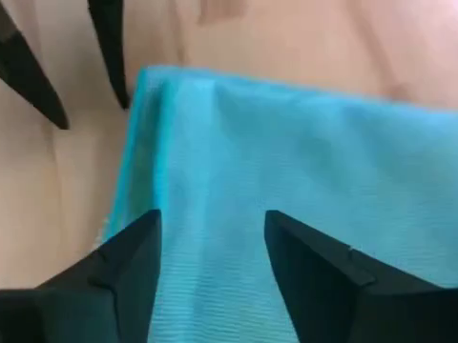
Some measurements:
alignment move for the blue towel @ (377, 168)?
8.4 cm to the right and 0.2 cm up.
Along the approach direction, how far is the blue towel past the fingertips?
5.3 cm.
